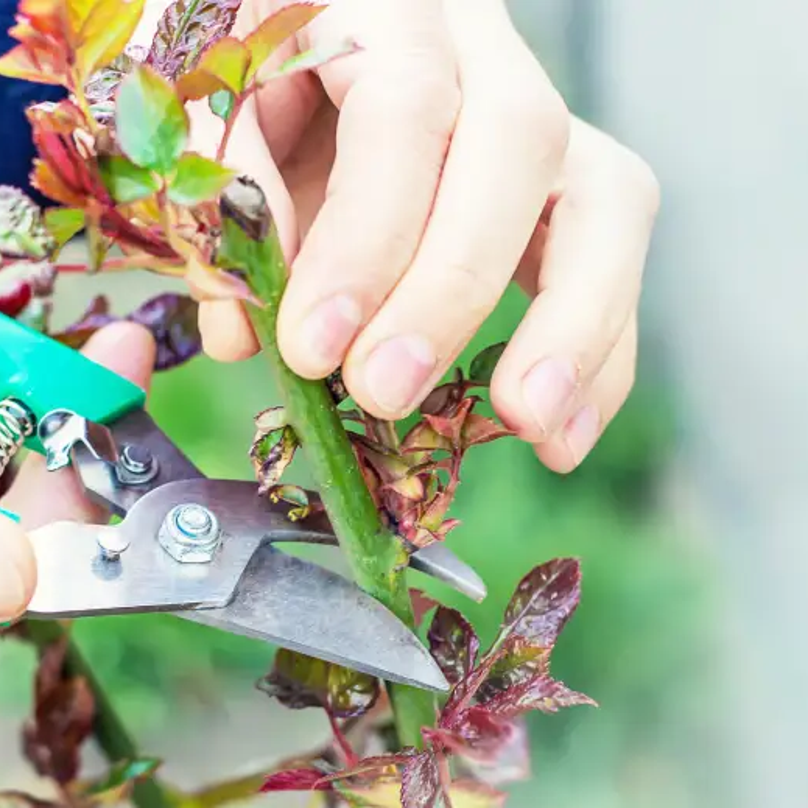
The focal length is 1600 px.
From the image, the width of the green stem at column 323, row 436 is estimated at 0.8 cm.
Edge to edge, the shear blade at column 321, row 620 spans 1.7 cm.
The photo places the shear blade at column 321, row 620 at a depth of 31.5 cm.
